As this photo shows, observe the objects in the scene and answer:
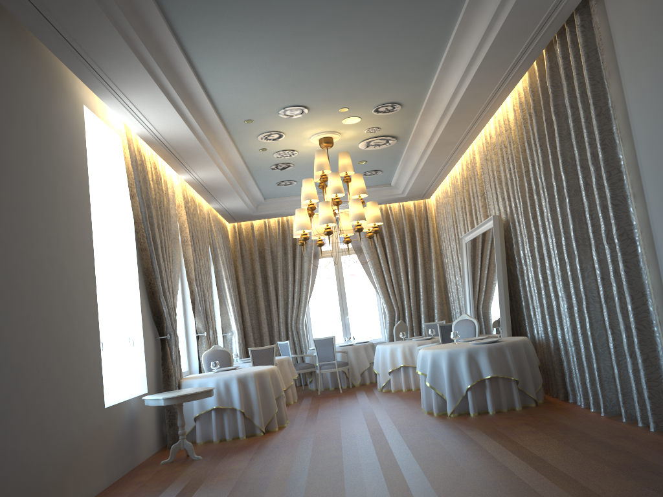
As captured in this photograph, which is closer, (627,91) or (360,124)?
(627,91)

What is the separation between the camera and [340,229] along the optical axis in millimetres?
9571

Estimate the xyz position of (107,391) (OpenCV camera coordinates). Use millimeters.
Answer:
(-2841, 1816, 7272)

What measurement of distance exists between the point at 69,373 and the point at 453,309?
9.54m

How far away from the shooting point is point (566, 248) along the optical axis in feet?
21.8

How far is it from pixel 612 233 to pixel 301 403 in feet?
21.0

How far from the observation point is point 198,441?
7.46m

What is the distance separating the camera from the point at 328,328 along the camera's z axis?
20.5 m

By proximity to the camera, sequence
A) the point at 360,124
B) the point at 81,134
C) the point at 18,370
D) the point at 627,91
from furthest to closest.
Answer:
the point at 360,124 > the point at 81,134 > the point at 627,91 > the point at 18,370

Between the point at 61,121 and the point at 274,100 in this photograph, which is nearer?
the point at 61,121

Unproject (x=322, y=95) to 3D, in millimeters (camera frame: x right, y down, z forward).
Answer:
(-116, -2024, 7589)

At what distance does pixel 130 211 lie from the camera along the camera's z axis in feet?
24.8

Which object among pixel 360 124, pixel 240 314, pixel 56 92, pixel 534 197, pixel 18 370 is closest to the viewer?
pixel 18 370

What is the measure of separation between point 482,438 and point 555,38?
444 centimetres

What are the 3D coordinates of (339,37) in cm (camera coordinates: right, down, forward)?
(9, -225, 612)

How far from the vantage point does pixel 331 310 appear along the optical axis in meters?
20.6

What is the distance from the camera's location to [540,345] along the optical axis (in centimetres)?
793

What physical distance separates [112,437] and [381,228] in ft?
30.4

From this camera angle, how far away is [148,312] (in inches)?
303

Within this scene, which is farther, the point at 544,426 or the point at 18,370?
the point at 544,426

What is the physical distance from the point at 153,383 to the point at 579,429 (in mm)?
5140

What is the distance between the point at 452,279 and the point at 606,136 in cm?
749

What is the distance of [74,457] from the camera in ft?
16.8
